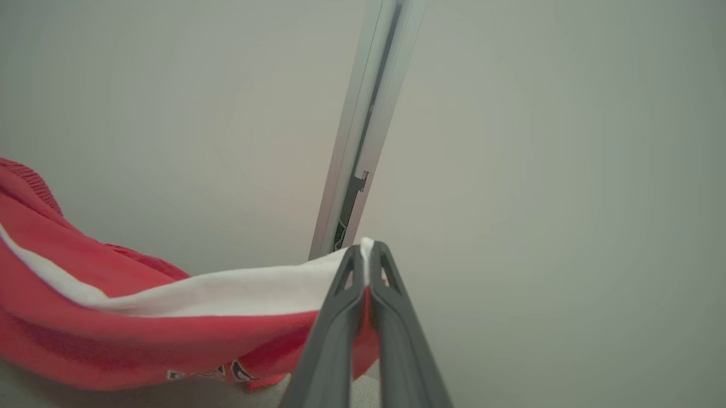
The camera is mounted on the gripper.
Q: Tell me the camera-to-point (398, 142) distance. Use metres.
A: 0.420 meters
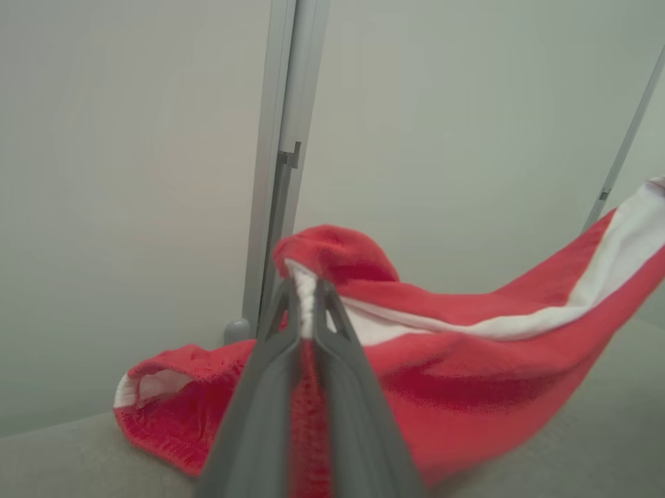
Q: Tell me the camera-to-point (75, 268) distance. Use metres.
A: 0.337 meters
